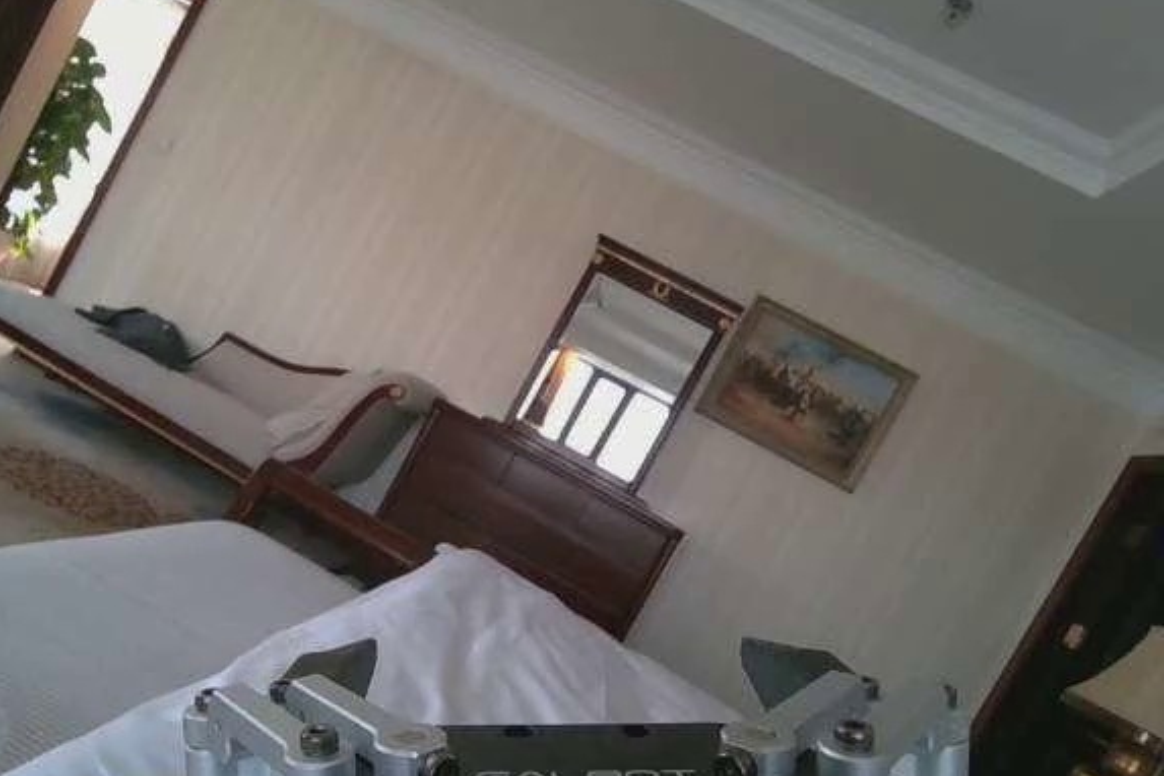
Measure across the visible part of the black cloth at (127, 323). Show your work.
Physical size ≈ 45.4 cm
Edges: (95, 306), (187, 354)
Size in pixels = √((187 - 95)² + (354 - 306)²) = 104 px
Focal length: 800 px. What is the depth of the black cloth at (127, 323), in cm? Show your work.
Distance from the camera = focal length · physical size / size in pixels = 800 · 45.4 / 104 = 349.2 cm
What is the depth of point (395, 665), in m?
0.929
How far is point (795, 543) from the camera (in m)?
3.652
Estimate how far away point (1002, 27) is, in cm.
230.0
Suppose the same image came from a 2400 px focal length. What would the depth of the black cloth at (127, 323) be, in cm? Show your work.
Distance from the camera = focal length · physical size / size in pixels = 2400 · 45.4 / 104 = 1047.7 cm
